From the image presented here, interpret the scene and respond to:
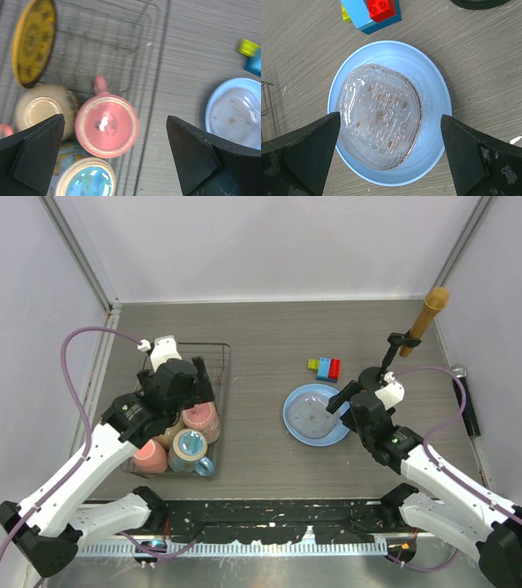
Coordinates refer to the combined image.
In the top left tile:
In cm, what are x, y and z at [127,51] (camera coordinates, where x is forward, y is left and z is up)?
(39.1, 0.9, 10.3)

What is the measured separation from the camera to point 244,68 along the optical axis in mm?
458

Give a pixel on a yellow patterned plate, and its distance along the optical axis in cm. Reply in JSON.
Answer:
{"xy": [33, 41], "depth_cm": 26.7}

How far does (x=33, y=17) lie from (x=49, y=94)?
11.6 centimetres

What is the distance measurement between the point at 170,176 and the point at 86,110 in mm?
271

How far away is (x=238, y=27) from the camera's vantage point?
46.4 cm

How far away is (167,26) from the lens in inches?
16.47

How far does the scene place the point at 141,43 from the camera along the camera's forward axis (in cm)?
40.1

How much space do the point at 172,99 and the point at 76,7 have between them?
0.960ft

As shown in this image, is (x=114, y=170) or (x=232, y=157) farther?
(x=114, y=170)

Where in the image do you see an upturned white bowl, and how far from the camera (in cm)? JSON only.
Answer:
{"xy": [44, 111], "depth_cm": 26.2}

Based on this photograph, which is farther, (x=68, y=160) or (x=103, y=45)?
(x=103, y=45)

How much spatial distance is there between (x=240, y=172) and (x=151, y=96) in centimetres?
33.5

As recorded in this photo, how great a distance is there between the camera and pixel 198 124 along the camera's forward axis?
419 millimetres

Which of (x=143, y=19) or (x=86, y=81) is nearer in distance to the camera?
(x=86, y=81)

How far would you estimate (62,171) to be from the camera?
0.219 meters

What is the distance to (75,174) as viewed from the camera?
0.213 metres

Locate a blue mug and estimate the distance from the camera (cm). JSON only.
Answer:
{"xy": [85, 182], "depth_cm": 21.8}

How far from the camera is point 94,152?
0.742 ft

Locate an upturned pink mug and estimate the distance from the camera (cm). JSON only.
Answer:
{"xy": [107, 126], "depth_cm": 23.4}

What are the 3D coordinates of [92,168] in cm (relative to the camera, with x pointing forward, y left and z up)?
(22.4, 5.0, -9.2)

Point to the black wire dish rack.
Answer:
(155, 77)
